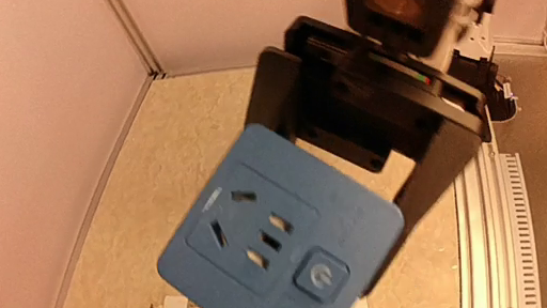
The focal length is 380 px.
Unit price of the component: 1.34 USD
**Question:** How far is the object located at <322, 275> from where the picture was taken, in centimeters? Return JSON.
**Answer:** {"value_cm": 10.4}

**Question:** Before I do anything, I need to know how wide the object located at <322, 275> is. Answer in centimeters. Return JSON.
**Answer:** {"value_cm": 1.4}

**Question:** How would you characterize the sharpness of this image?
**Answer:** Somewhat soft and blurry

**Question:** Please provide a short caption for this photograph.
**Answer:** Robot gripper holding a blue wall socket

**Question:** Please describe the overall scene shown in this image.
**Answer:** A dark gripper holds a blue socket panel with several slots and a power-symbol switch above a beige, mottled surface. Pale panels enclose the area at the left and top, and a metallic rail with a slotted strip runs along the right side.

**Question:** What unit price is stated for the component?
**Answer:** The stated unit price of the component is 1.34 USD.

